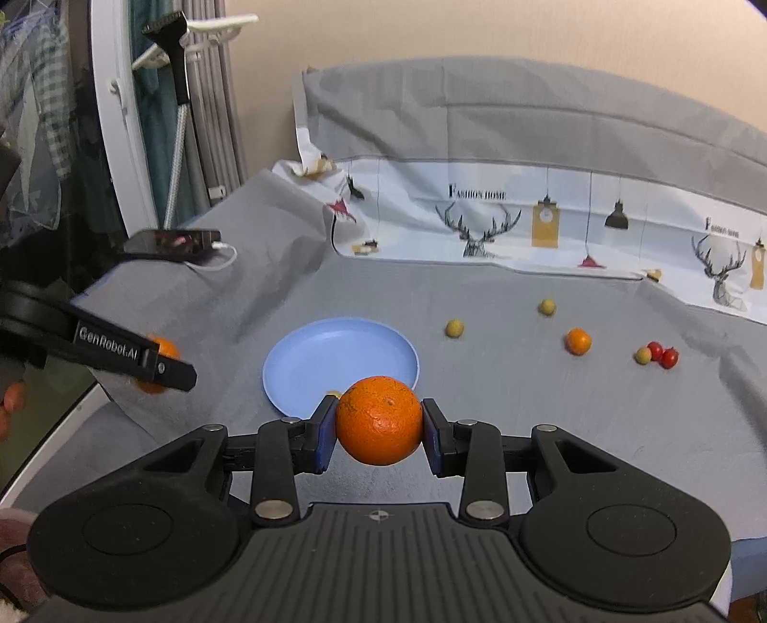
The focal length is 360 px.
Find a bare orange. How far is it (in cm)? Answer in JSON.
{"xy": [379, 421], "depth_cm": 11.2}
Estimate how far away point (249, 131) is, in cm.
101.9
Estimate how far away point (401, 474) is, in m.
0.344
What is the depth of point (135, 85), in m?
0.704
